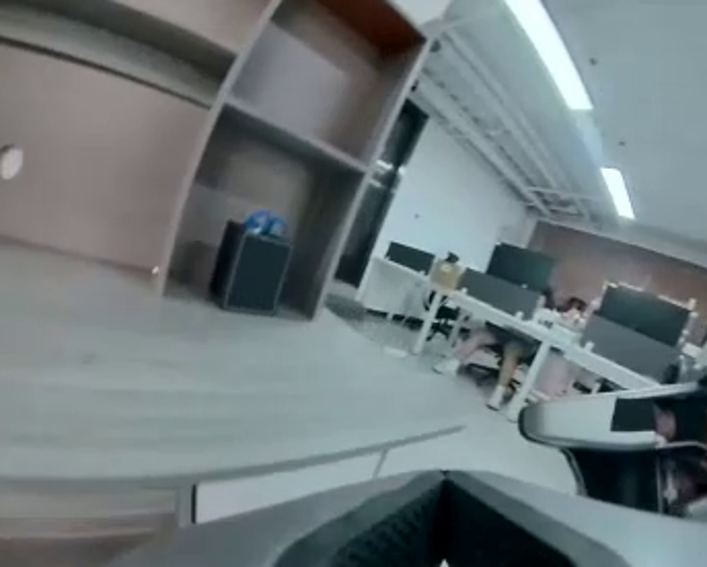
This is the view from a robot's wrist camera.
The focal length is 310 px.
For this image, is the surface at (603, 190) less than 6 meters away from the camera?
Yes
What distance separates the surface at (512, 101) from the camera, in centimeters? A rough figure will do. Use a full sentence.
From where the picture was taken, the surface at (512, 101) is about 248 centimeters away.
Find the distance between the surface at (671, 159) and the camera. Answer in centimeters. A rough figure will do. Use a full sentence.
The distance from the camera to the surface at (671, 159) is 187 centimeters.
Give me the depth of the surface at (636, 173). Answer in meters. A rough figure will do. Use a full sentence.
The surface at (636, 173) lies at roughly 2.40 meters from the camera.
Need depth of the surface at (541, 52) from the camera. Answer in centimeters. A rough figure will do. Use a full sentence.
From the lens, the surface at (541, 52) is about 142 centimeters away.
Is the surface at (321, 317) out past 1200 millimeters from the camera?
No
